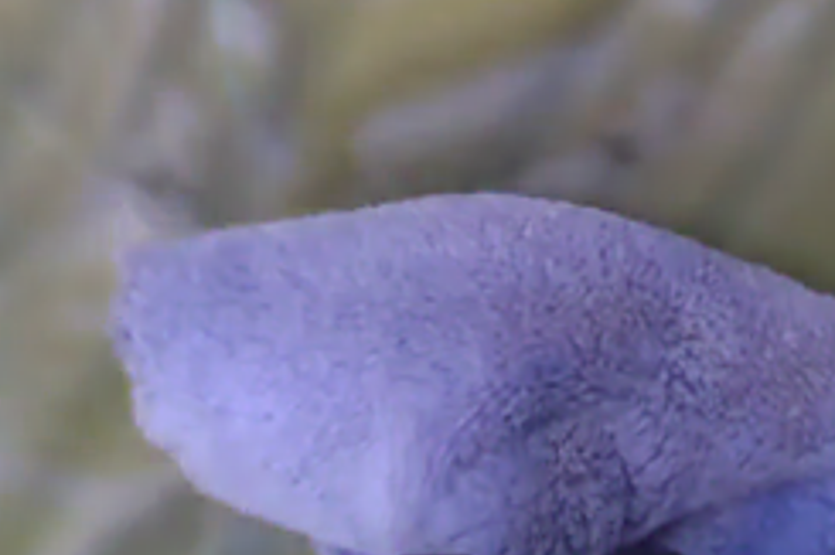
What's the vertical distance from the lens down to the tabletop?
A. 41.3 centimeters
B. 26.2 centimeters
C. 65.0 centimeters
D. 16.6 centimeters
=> B
